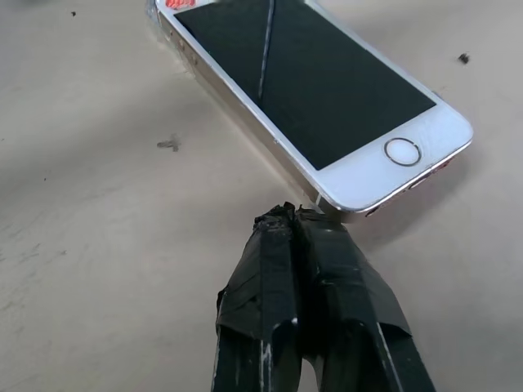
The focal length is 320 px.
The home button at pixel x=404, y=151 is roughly 1.2 cm across.
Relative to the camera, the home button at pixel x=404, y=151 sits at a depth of 10.4 cm.
